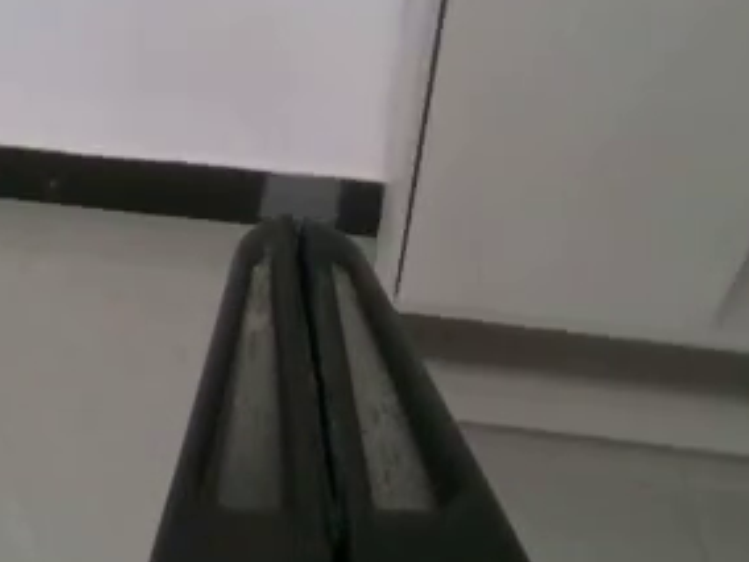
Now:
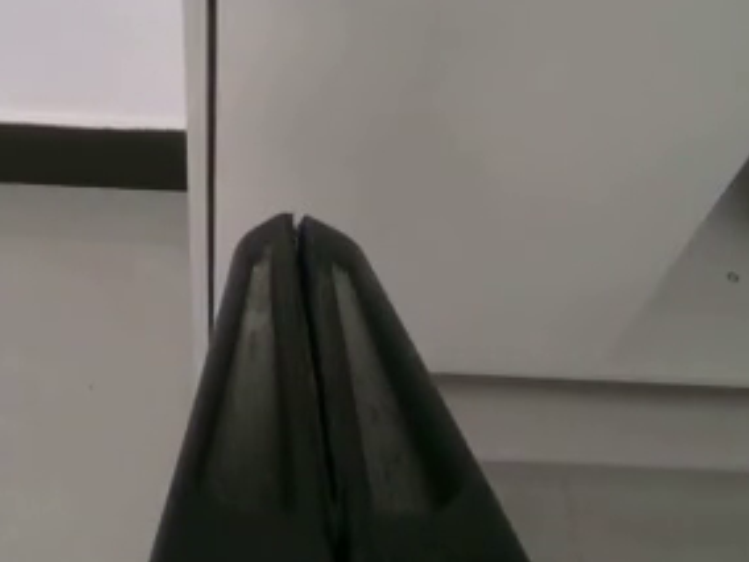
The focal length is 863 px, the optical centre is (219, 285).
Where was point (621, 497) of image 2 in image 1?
[734, 479]
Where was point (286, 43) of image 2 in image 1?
[496, 38]
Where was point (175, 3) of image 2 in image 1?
[370, 73]
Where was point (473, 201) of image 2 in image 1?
[616, 168]
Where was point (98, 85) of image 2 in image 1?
[300, 138]
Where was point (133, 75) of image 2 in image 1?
[328, 130]
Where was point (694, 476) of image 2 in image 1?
out of view
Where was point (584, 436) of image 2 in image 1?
[700, 426]
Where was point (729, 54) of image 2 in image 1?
out of view
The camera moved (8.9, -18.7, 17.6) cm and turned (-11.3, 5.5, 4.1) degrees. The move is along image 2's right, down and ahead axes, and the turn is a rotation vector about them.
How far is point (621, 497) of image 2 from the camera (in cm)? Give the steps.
Same point in image 1: (734, 479)
Lens distortion: too large to triangulate
Estimated depth: about 69.4 cm
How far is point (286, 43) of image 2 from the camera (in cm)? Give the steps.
Same point in image 1: (496, 38)
Lens distortion: small
With the camera's turn undone = (496, 38) rotated by (11.3, -5.5, -4.1) degrees = (400, -168)
Disparity in y = -168 - 43 = -211 px
Pixels from centre = -168 - 285 = -453 px
Depth = (focal length * move down - pixels from centre * move ahead) / disparity = (863 * (-18.7) - (-453) * 17.6) / (-211) = (-16138.1 - (-7972.8)) / (-211) = -8165.3 / (-211) = 38.7 cm
